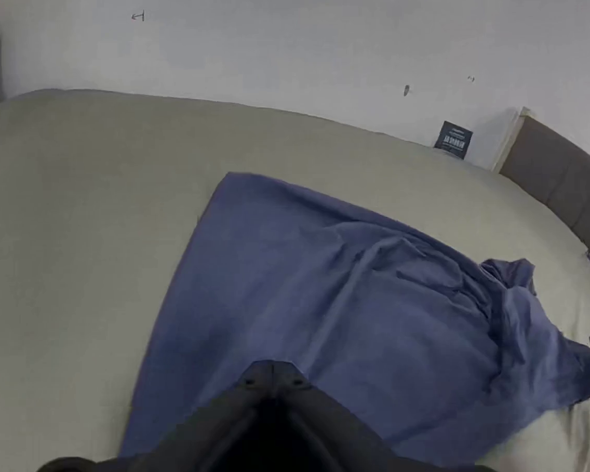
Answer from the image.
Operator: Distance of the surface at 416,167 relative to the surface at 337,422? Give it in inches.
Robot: 32.9 in
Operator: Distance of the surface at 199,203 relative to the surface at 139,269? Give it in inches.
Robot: 5.8 in
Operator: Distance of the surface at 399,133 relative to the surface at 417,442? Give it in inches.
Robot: 43.4 in
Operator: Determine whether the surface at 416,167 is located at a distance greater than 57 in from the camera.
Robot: no
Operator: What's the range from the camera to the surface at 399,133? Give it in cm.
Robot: 108.8 cm
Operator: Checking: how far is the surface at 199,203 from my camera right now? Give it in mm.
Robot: 399 mm
